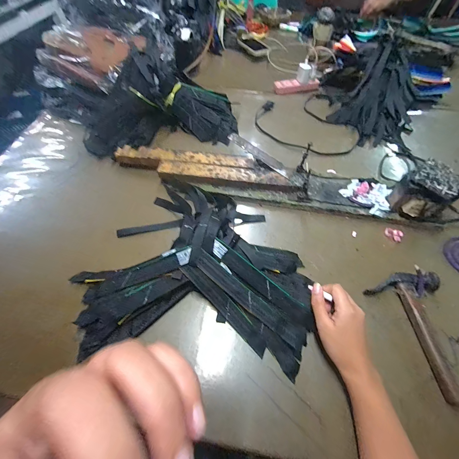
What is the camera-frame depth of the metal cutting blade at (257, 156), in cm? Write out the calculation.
Opposite edges: (229, 135), (291, 176)
Physical size across the line of sight ≈ 16.9 cm
Apparent size = √((291 − 229)² + (176 − 135)²) = 74 px
Focal length ≈ 240 px
Depth = focal length × physical size ÷ apparent size = 240 × 16.9 ÷ 74 = 54.8 cm
